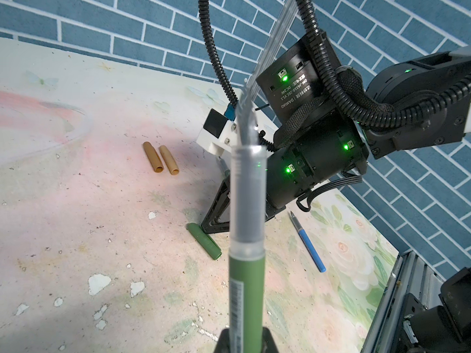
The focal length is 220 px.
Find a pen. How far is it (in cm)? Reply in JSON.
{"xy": [292, 217], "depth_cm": 44.5}
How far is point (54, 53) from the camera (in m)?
0.414
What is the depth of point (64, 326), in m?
0.189
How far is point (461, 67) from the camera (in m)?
0.150
